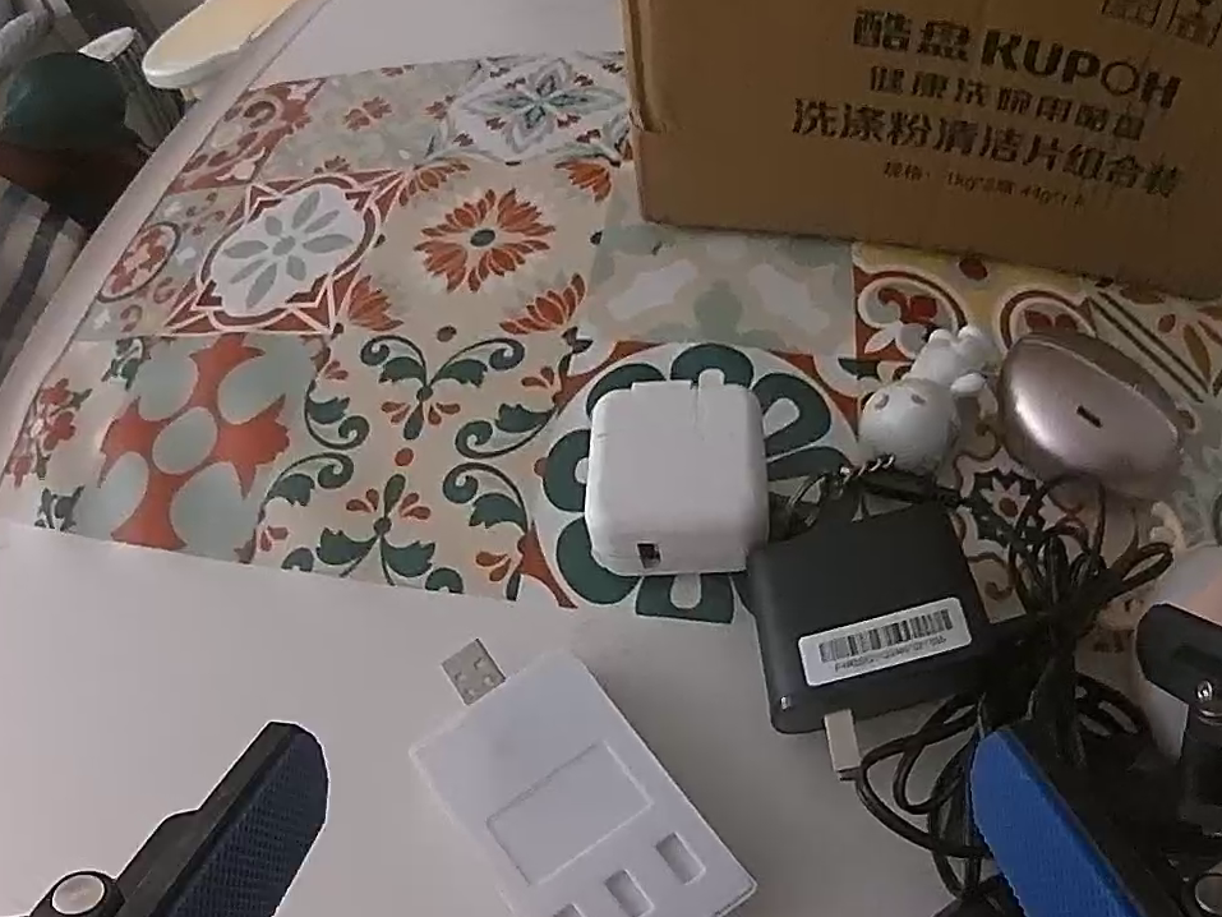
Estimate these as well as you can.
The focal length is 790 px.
The white charger cube @ <674, 454> width? In m, please.
0.044 m or so.
Calculate the distance from the white charger cube @ <674, 454> to the cardboard box @ <909, 15>. In m, please.
It comes to 0.141 m.
